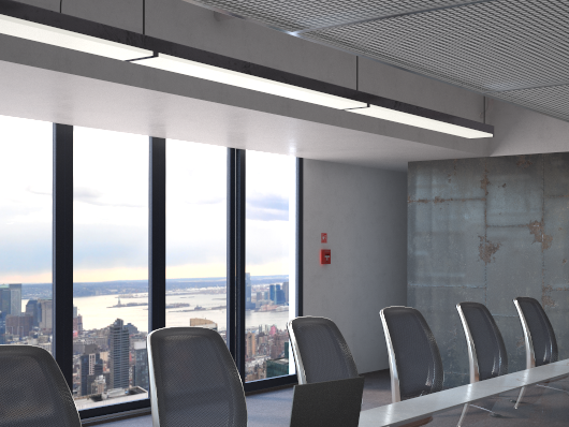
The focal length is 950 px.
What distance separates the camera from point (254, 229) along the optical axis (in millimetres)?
10088

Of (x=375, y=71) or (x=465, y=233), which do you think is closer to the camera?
(x=375, y=71)

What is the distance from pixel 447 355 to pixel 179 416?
7.05m

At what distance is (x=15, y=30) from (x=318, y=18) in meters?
1.49

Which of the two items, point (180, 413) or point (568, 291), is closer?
point (180, 413)

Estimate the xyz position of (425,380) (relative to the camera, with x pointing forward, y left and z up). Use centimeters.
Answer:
(569, -85, -100)

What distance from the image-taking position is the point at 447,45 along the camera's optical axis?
12.5ft

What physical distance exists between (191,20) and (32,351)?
3.59 m

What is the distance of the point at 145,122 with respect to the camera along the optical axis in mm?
7712

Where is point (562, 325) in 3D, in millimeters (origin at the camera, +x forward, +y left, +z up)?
(9836, -2869, -1162)

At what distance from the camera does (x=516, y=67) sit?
4.23m

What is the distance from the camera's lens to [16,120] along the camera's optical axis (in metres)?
7.69

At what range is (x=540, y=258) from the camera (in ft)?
32.8

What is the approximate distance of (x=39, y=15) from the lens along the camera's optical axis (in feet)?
13.4

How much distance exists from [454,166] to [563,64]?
21.2 feet

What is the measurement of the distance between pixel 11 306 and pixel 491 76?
15.2 ft

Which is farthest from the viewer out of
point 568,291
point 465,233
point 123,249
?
point 465,233

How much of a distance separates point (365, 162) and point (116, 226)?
11.8ft

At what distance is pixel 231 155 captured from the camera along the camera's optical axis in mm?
9872

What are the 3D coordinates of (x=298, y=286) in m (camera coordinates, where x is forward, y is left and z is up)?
(10.69, -0.16, -0.83)

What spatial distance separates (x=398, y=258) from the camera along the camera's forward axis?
12506mm

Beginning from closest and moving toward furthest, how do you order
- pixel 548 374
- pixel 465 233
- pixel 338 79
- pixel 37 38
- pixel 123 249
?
1. pixel 37 38
2. pixel 548 374
3. pixel 338 79
4. pixel 123 249
5. pixel 465 233

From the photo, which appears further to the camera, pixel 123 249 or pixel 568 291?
pixel 568 291
